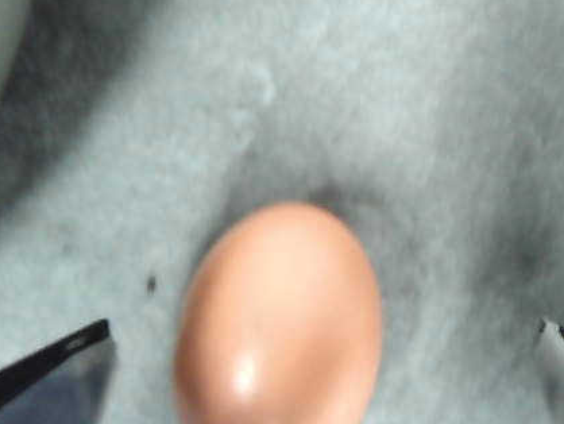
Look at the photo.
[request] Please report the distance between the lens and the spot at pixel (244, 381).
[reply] Its depth is about 12.0 cm.
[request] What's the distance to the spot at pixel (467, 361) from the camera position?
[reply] That's 14.4 cm.
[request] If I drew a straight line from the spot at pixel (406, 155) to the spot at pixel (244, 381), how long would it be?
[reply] Roughly 6.8 cm in a straight line.
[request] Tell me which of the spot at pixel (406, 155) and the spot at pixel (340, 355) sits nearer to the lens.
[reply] Should be the spot at pixel (340, 355).
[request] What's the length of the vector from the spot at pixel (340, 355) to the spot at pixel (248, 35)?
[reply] Around 8.6 cm, point to point.
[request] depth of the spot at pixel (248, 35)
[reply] Estimated at 15.9 cm.
